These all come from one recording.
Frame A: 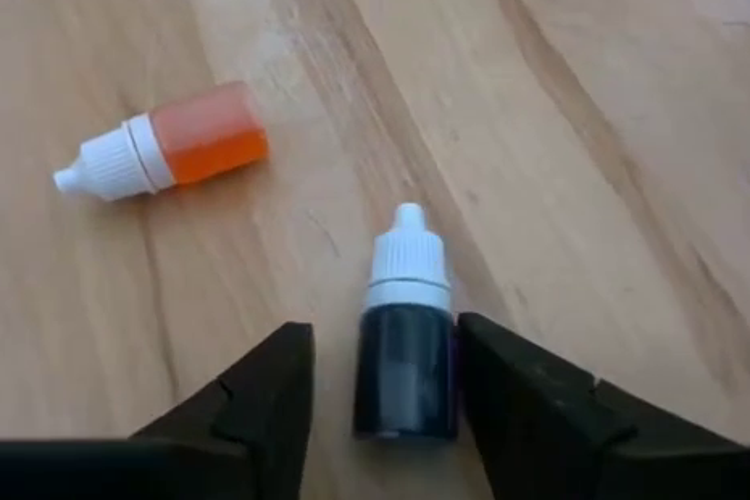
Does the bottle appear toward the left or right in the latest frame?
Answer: Left.
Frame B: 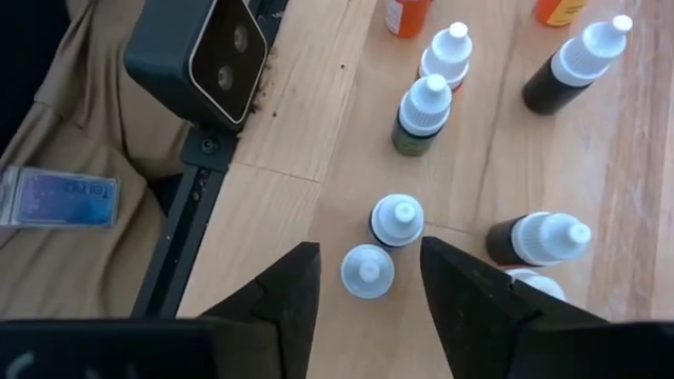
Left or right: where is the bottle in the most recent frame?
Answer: Right.
